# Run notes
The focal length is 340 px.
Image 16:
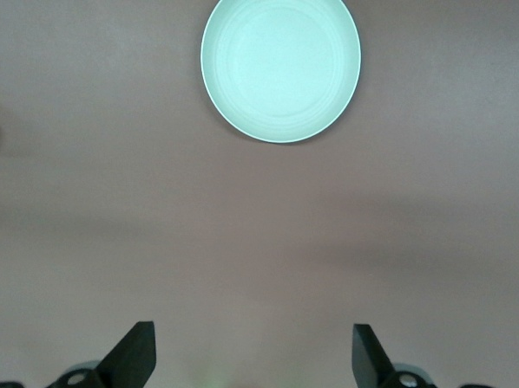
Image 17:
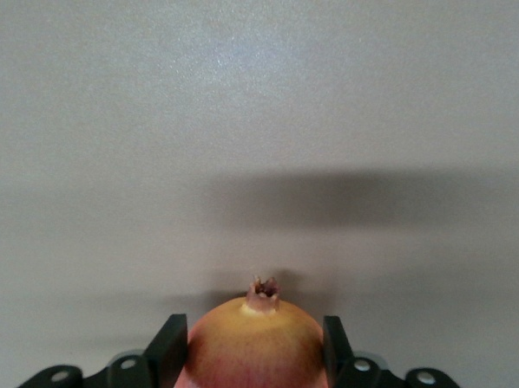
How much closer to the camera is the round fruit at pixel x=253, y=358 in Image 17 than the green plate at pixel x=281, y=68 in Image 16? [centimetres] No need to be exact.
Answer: 35 cm
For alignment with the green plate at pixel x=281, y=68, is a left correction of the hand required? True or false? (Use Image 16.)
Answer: False
